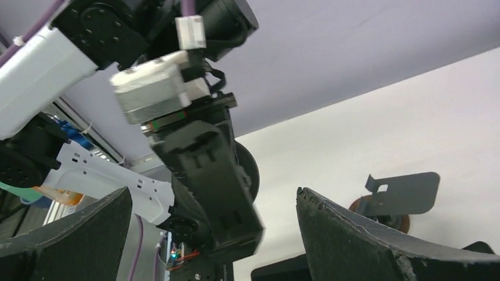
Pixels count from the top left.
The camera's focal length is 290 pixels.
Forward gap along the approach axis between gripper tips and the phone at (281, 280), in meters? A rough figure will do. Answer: 0.07 m
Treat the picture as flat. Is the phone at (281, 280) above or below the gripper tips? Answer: below
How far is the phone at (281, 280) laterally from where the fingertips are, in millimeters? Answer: right by 111 mm
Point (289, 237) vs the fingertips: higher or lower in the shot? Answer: lower
